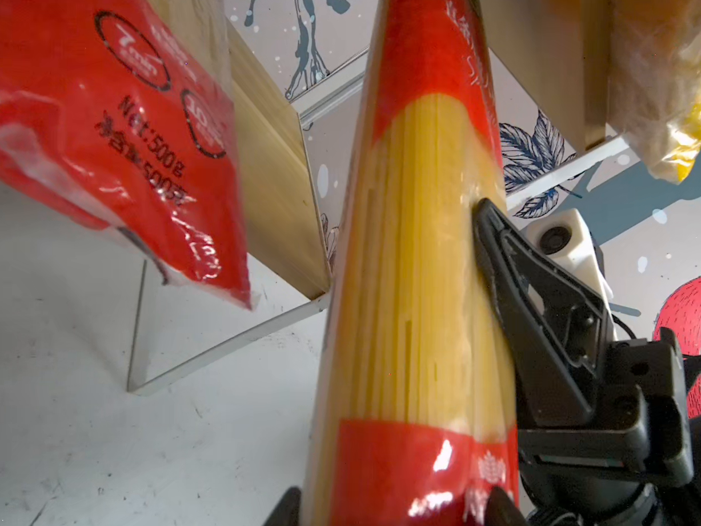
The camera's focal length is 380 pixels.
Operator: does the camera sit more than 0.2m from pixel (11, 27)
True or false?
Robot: false
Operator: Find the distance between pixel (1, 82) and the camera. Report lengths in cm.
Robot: 8
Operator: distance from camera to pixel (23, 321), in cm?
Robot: 25
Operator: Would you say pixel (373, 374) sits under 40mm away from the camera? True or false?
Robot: false
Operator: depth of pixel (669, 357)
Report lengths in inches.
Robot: 5
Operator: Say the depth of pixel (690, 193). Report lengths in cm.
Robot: 56
